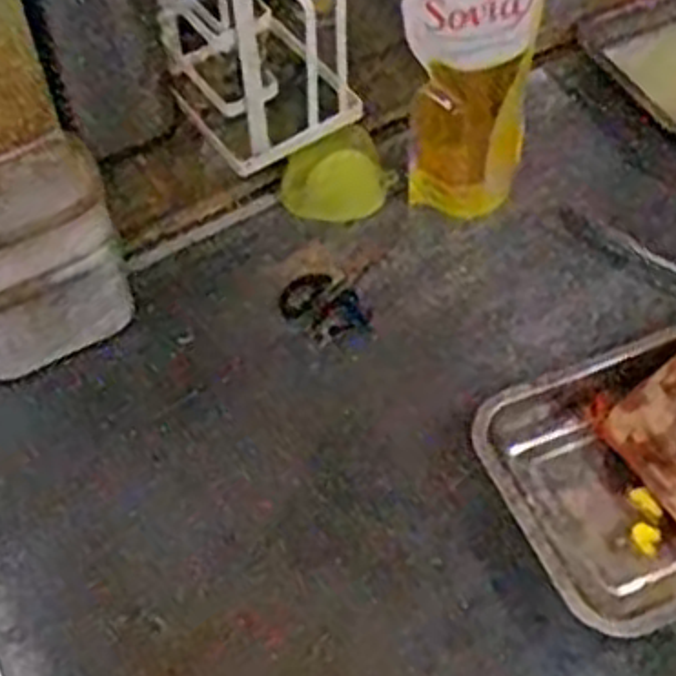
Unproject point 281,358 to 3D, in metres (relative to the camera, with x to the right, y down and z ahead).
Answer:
(-0.047, 0.016, 0.937)

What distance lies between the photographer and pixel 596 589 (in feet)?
2.625

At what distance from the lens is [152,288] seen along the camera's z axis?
0.971 meters

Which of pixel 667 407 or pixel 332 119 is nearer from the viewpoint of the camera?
pixel 667 407

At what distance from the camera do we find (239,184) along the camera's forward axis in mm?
1007

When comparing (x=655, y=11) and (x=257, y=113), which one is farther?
(x=655, y=11)

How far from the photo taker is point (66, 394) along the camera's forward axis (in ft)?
2.960

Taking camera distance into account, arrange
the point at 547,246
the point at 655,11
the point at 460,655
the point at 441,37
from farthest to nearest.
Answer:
the point at 655,11
the point at 547,246
the point at 441,37
the point at 460,655

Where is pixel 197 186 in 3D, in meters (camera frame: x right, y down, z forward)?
(-0.125, -0.135, 0.994)

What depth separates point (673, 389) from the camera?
31.95 inches

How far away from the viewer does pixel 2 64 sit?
0.787 meters

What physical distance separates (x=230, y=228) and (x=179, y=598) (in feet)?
1.140

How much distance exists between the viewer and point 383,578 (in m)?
0.815

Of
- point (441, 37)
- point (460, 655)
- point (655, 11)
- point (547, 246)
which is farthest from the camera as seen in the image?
point (655, 11)

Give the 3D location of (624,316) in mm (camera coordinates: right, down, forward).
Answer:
(243, -19, 947)

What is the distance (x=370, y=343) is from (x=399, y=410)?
8.1 centimetres

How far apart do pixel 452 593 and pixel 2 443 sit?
1.192 ft

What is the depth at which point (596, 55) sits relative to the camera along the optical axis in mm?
1146

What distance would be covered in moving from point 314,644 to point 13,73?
1.500 ft

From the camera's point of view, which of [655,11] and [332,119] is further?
[655,11]

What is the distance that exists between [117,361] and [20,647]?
0.781 feet

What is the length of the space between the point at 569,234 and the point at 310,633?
0.419 metres

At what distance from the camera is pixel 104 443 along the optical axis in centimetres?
88.0
